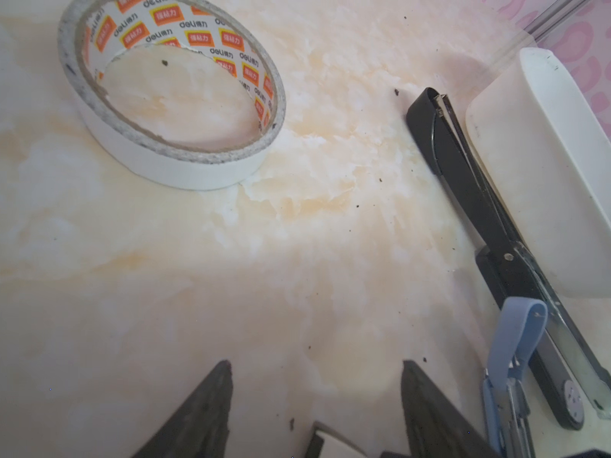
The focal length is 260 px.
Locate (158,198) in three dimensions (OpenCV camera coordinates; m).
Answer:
(-0.067, -0.013, 0.120)

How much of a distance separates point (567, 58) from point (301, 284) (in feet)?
2.65

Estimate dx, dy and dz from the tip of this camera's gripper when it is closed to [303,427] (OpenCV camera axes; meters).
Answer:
(-0.004, 0.035, 0.024)

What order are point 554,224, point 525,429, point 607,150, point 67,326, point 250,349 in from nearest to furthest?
point 67,326 < point 250,349 < point 525,429 < point 554,224 < point 607,150

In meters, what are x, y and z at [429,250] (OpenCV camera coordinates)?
(0.095, 0.015, 0.192)

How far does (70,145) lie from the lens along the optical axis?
4.38 inches

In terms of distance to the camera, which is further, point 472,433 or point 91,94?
point 91,94

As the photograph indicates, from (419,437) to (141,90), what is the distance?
0.18m

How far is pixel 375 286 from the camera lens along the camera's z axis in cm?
16.0

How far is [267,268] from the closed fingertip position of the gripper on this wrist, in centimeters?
5.5

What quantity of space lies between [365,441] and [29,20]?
0.795 feet

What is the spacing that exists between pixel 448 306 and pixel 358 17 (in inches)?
10.07

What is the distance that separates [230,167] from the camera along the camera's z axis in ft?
0.39

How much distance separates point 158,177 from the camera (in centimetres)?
11.7

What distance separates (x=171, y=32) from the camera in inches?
5.49

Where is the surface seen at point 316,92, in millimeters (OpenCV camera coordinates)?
(8, -94, 187)

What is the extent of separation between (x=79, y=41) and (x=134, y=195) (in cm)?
5.7

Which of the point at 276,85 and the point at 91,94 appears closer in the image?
the point at 91,94

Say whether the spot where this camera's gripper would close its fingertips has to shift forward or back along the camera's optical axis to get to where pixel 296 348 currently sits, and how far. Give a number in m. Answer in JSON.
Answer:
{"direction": "forward", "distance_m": 0.033}

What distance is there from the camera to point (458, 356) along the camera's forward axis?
174 mm

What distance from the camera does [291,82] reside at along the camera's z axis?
0.586 ft

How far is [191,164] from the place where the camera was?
0.353ft

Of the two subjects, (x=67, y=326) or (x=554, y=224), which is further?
(x=554, y=224)

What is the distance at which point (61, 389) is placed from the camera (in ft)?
0.29

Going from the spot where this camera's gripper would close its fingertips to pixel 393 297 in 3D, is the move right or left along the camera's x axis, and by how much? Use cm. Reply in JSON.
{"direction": "right", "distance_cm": 5.4}

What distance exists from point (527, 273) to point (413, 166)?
11.6 centimetres

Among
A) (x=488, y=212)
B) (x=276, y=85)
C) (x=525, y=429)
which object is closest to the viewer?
(x=276, y=85)
